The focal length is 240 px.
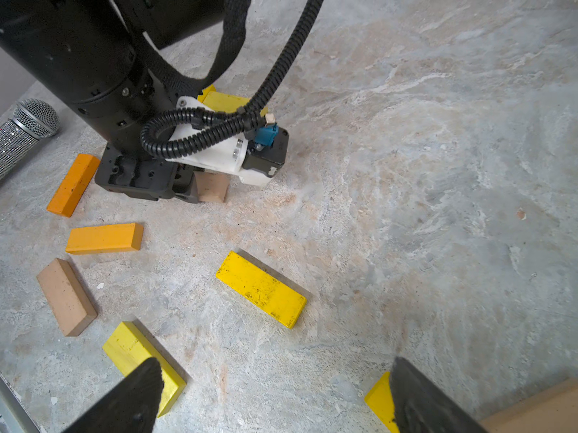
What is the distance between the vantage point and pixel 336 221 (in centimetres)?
26.7

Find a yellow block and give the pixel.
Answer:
[138,355]

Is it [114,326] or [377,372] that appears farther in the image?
[114,326]

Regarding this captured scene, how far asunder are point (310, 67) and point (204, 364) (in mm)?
379

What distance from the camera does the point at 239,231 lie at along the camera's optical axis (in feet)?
0.906

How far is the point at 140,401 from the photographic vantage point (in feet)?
0.240

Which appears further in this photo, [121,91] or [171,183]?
[171,183]

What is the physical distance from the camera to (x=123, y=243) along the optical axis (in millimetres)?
274

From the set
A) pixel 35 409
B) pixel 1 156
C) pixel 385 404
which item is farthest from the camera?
pixel 1 156

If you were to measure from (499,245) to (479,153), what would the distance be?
0.313ft

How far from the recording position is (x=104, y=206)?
1.036 ft

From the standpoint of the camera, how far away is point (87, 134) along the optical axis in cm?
37.6

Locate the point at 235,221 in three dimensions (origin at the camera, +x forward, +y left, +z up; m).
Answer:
(0.282, 0.064, -0.006)

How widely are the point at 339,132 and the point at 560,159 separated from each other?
8.51 inches

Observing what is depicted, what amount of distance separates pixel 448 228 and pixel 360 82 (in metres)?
0.209

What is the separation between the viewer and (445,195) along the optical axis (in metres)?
0.264

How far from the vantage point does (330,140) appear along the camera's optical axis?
0.309 m

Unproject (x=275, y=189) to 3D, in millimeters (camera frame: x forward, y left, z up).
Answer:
(292, 18, 29)
